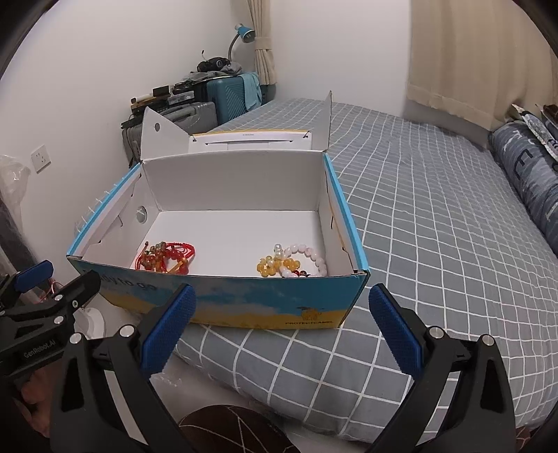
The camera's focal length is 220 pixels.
- pixel (259, 186) distance from lens: 368 mm
- lens-to-pixel (115, 290) distance: 195 mm
- true distance pixel (181, 216) to pixel (116, 221): 139 mm
- pixel (116, 221) observed depth: 264 mm
- viewer distance to pixel (333, 187): 259 mm
- Distance (pixel (161, 291), pixel (115, 290)): 90 mm
